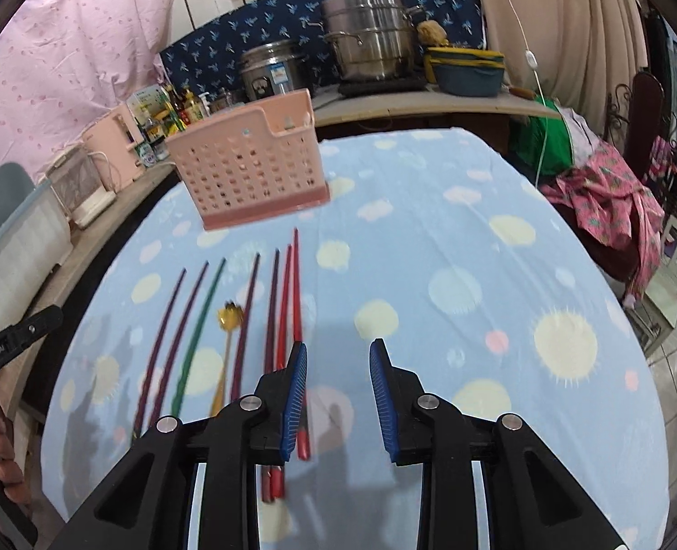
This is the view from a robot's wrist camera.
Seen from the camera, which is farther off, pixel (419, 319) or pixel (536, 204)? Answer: pixel (536, 204)
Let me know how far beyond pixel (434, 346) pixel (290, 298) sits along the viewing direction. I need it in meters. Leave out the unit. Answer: 0.061
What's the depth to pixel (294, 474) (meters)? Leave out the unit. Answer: 0.145
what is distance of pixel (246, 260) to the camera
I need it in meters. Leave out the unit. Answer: 0.299
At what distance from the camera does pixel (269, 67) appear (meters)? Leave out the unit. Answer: 0.738
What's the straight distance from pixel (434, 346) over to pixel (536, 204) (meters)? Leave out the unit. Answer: 0.244
